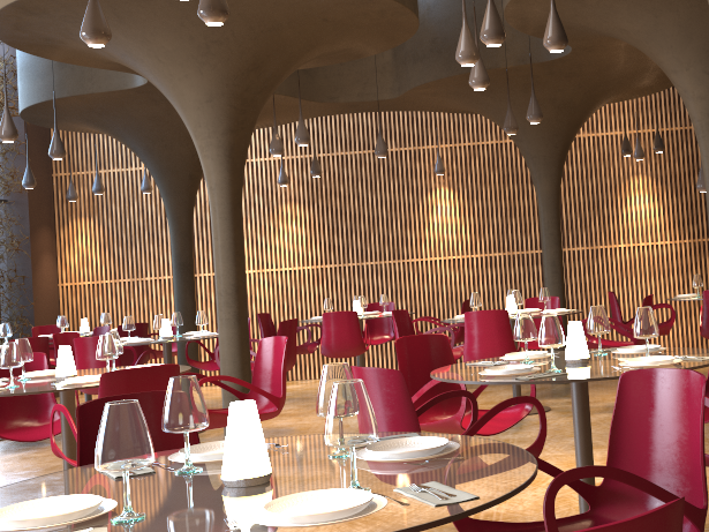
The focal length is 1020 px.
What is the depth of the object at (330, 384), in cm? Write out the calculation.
Edge pixels: (337, 362), (332, 458)
Actual span ≈ 30.9 cm
Apparent span = √((337 − 332)² + (458 − 362)²) = 96 px
Distance from the camera = focal length × actual span / apparent span = 1020 × 30.9 / 96 = 328.3 cm
